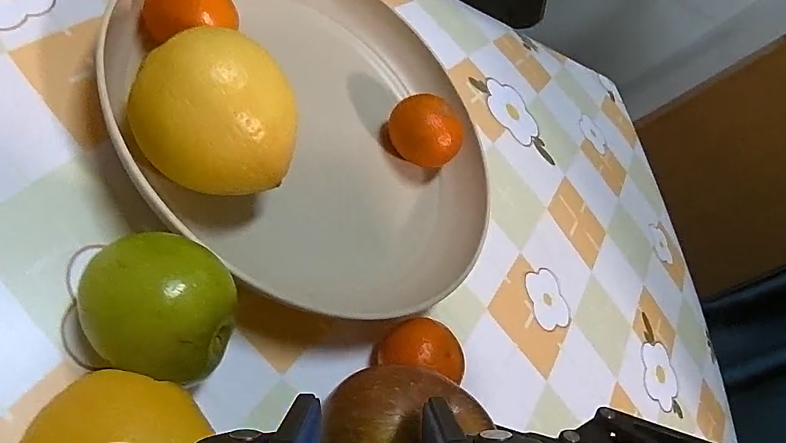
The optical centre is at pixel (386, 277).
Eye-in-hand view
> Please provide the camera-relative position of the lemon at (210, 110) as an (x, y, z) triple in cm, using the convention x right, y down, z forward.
-5.0, -5.0, 17.3
